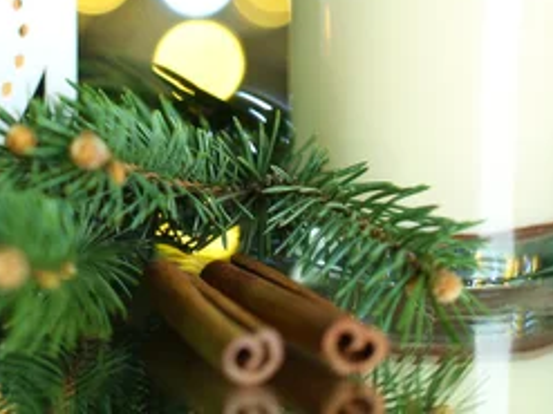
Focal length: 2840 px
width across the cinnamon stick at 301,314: 0.010 m.
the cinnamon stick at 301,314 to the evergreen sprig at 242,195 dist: 0.055 m.
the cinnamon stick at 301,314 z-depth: 0.528 m.
